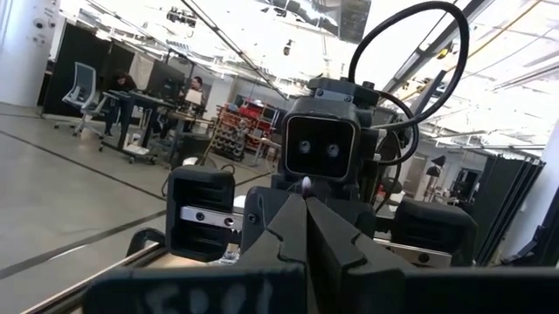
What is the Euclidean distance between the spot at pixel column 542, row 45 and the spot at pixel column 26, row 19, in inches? about 268.4 in
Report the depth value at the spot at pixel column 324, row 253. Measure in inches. about 3.0 in
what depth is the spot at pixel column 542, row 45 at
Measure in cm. about 317.4 cm
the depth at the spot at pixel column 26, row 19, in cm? about 412.5 cm
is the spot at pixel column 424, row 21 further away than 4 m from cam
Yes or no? no
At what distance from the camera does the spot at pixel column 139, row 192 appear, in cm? about 293.4 cm
